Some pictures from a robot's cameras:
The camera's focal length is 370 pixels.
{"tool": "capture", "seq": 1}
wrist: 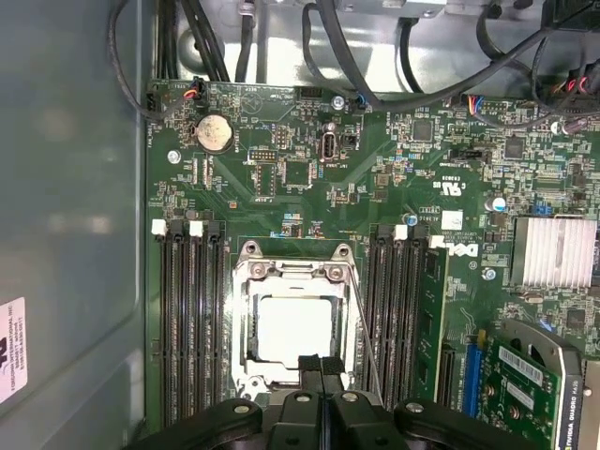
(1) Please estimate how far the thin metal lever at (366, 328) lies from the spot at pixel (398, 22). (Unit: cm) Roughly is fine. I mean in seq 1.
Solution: 19 cm
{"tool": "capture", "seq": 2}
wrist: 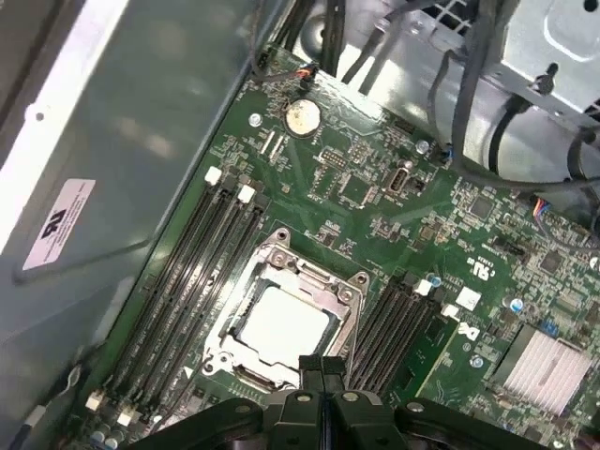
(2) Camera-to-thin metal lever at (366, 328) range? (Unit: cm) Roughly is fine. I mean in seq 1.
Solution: 23 cm
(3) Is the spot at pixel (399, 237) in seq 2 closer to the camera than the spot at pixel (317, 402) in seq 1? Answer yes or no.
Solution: No
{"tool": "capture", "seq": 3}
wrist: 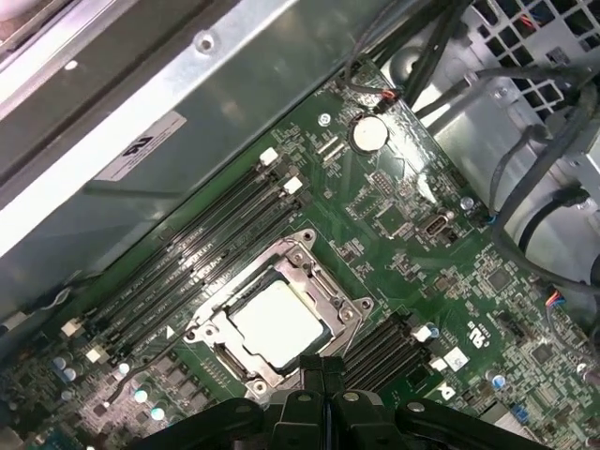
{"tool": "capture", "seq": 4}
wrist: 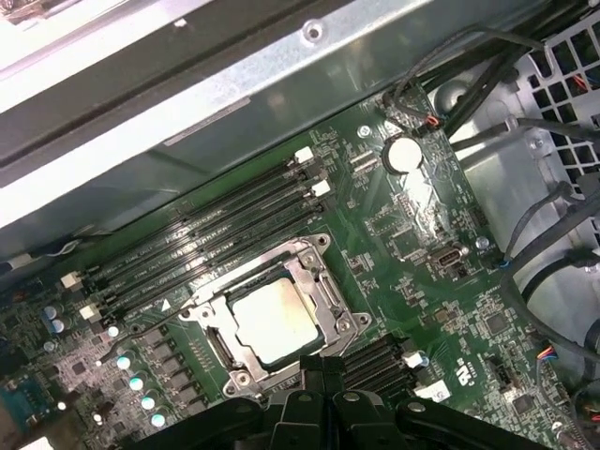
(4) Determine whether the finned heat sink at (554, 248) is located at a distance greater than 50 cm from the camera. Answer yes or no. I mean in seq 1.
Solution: No
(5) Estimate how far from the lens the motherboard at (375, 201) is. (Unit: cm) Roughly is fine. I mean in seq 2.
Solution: 23 cm
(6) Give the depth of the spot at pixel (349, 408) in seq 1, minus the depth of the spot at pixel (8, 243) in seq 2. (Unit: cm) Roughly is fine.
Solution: 3 cm
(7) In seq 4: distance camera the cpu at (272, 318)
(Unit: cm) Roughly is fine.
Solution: 22 cm
